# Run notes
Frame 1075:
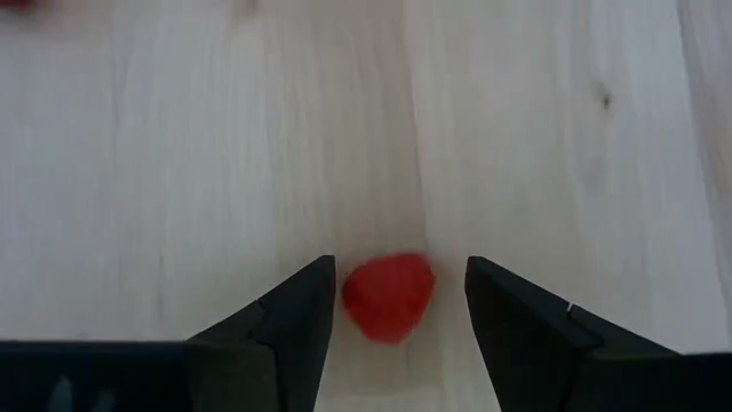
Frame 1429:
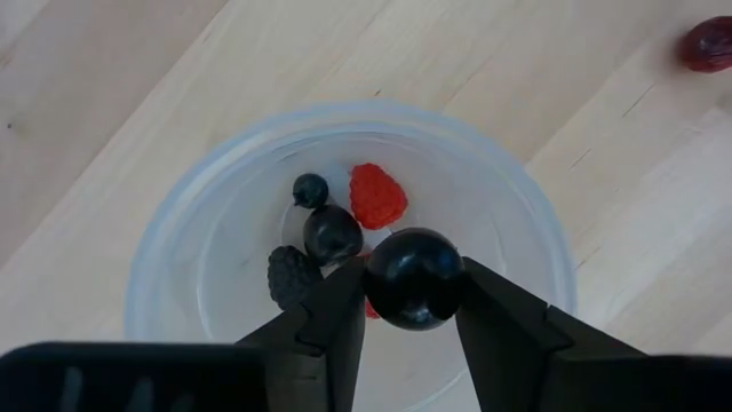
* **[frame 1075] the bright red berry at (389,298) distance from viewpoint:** 0.11 m
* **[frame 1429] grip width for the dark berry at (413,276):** 0.02 m
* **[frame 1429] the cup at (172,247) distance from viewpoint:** 0.18 m
